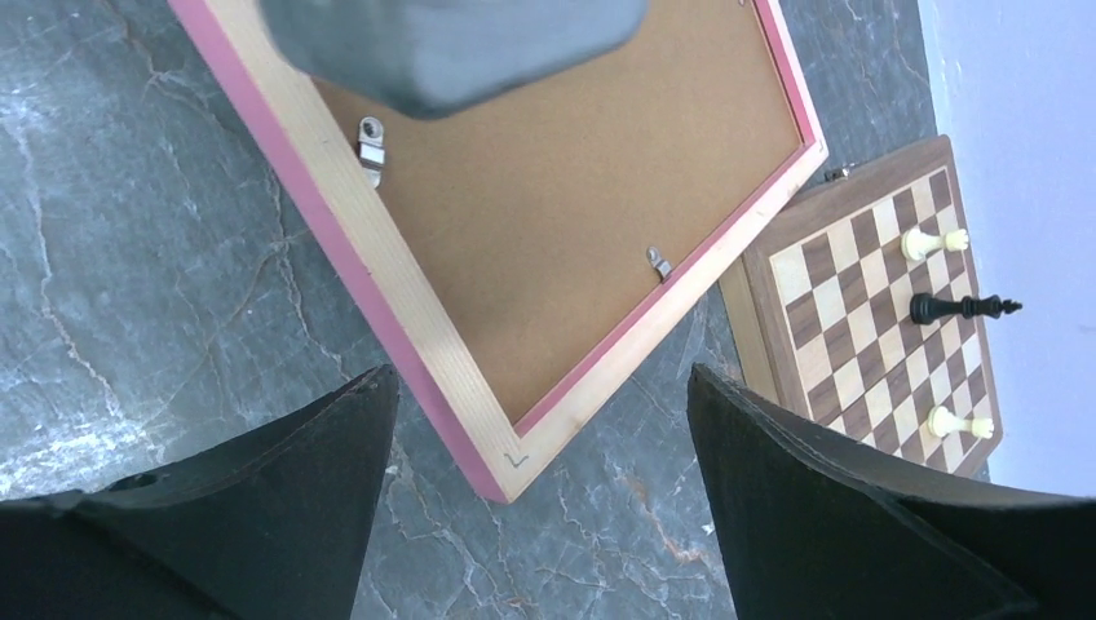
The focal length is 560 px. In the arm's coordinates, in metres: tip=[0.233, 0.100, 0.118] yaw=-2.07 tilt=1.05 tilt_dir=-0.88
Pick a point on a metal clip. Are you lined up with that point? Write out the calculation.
Metal clip: at (371, 129)
Spot straight below the gripper: (480, 369)
Error right in the picture ≈ -0.034 m
Error up in the picture ≈ 0.076 m
Picture right, in the arm's axes = (cos(yaw), sin(yaw)) = (cos(-2.07), sin(-2.07)) = (-0.479, -0.878)
Picture up, in the arm's axes = (-sin(yaw), cos(yaw)) = (0.878, -0.479)
Move = error right × picture right + error up × picture up = -0.034 × (-0.479, -0.878) + 0.076 × (0.878, -0.479) = (0.083, -0.007) m
Goal = tip + move = (0.233, 0.100) + (0.083, -0.007) = (0.316, 0.093) m
Length of the move = √(0.083² + (-0.007)²) = 0.083 m
Lined up (within 0.02 m)? 0.083 ≥ 0.02, so no
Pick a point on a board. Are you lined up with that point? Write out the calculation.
Board: at (857, 367)
Spot straight below the gripper: (480, 369)
Error right in the picture ≈ 0.307 m
Error up in the picture ≈ -0.010 m
Picture right, in the arm's axes = (cos(yaw), sin(yaw)) = (cos(-2.07), sin(-2.07)) = (-0.479, -0.878)
Picture up, in the arm's axes = (-sin(yaw), cos(yaw)) = (0.878, -0.479)
Move = error right × picture right + error up × picture up = 0.307 × (-0.479, -0.878) + (-0.010) × (0.878, -0.479) = (-0.156, -0.265) m
Goal = tip + move = (0.233, 0.100) + (-0.156, -0.265) = (0.077, -0.165) m
Length of the move = √((-0.156)² + (-0.265)²) = 0.308 m
Lined up (within 0.02 m)? 0.308 ≥ 0.02, so no
